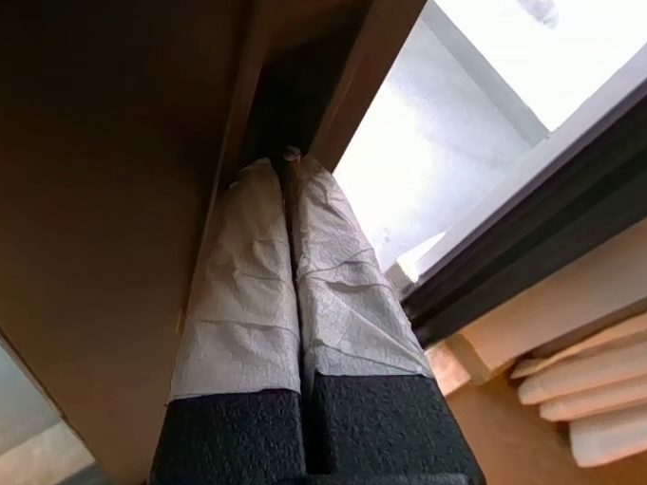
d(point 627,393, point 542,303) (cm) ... 20.5
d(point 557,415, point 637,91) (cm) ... 67.9
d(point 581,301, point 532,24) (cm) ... 73.2
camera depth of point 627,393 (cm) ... 106.1
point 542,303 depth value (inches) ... 40.0
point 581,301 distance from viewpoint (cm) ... 93.4
